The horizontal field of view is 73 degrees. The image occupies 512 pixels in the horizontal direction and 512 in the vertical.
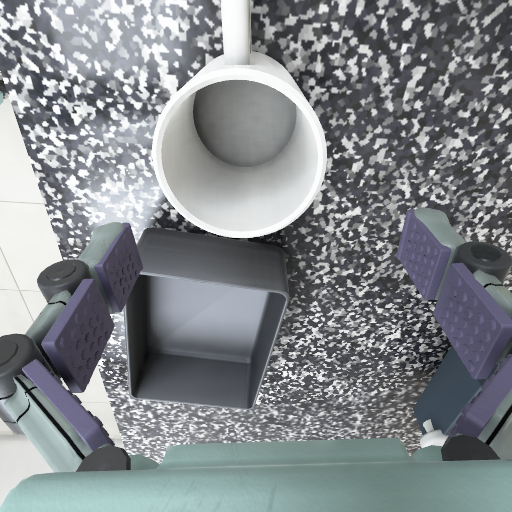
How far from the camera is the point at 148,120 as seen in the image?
23.4cm

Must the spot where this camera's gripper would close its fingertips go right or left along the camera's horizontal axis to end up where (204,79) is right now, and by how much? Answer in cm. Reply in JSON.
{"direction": "left", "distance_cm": 2.5}

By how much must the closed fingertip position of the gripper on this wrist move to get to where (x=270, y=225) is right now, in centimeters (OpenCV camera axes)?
(0.3, -0.9, 3.9)

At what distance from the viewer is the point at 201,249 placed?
0.268 m

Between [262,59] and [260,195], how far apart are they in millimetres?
72

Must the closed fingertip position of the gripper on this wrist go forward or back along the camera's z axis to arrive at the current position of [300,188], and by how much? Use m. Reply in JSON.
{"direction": "forward", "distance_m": 0.041}

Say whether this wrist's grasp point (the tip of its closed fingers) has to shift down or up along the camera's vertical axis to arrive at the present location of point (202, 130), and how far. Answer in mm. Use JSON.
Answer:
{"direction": "up", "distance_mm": 78}

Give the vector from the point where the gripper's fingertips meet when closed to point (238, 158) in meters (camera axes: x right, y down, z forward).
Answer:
(-0.017, -0.062, 0.104)

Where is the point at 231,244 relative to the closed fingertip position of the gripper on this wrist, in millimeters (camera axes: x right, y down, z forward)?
(-25, -2, 141)

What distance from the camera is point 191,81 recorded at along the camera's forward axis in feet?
0.454

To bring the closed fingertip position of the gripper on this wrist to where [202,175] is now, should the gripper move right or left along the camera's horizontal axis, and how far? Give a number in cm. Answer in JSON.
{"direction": "left", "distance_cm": 3.7}

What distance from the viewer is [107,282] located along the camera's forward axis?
0.116 meters

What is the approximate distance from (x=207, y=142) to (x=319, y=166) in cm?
10.7

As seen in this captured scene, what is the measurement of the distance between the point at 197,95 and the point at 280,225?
0.356 feet

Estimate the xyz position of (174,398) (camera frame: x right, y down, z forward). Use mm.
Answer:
(-79, 138, 332)

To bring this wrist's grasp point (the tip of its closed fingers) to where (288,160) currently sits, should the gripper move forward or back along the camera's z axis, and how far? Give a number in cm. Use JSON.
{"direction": "forward", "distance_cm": 8.0}

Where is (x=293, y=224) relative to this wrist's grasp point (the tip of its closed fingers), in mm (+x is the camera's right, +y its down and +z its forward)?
(26, -19, 143)

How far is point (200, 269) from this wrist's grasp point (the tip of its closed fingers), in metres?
0.119

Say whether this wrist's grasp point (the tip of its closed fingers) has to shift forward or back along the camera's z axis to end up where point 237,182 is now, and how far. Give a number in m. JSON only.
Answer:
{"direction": "forward", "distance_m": 0.086}

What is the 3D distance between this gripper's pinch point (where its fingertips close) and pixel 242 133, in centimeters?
12.1
